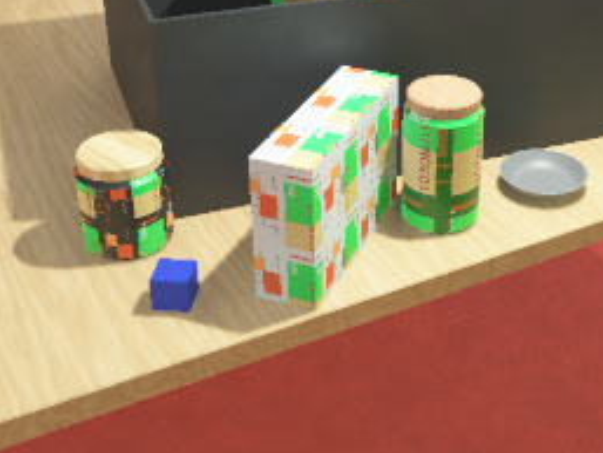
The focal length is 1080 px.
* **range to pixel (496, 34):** 114.2 cm
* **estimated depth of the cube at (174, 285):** 100.1 cm
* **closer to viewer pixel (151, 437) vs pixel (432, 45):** pixel (432, 45)
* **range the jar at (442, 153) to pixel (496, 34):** 18.2 cm
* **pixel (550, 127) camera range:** 123.1 cm
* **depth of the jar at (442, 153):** 104.6 cm
